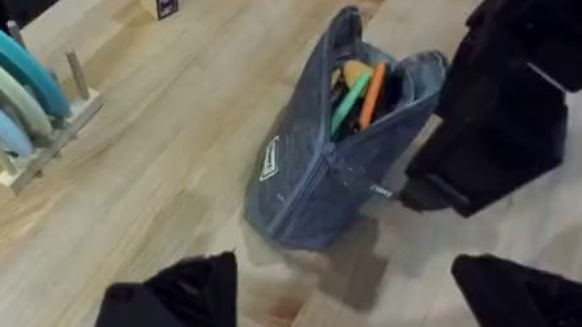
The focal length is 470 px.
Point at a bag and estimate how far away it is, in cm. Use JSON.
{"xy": [341, 146], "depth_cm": 35.2}
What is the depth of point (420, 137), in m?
0.475
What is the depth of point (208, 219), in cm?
41.7
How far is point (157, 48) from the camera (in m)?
0.515
